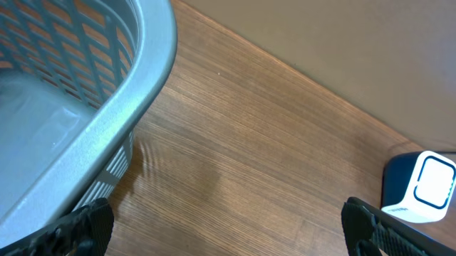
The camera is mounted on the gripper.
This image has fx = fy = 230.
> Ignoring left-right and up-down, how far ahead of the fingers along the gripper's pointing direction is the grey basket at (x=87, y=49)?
5.8 in.
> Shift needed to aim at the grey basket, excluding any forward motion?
5.0 in to the left; 1.8 in up.
